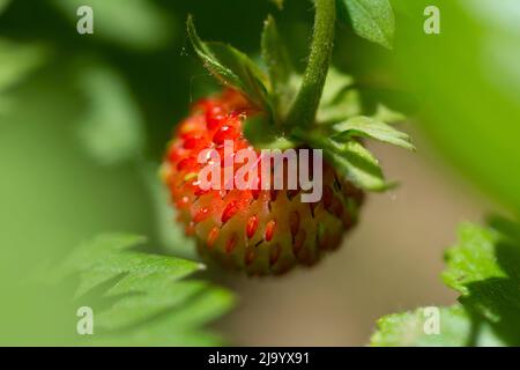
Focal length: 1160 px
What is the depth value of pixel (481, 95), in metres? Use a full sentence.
The distance from the camera to pixel (481, 95) is 0.044 m.
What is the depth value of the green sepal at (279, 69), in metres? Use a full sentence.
The distance from the camera to the green sepal at (279, 69) is 0.077 m.
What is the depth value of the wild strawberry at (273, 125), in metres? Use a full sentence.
The distance from the camera to the wild strawberry at (273, 125) is 0.072 m.
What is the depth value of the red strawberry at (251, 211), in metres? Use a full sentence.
The distance from the camera to the red strawberry at (251, 211) is 0.073 m.
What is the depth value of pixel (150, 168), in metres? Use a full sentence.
The distance from the camera to pixel (150, 168) is 0.096 m.
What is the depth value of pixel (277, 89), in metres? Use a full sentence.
The distance from the camera to pixel (277, 89) is 0.076 m.
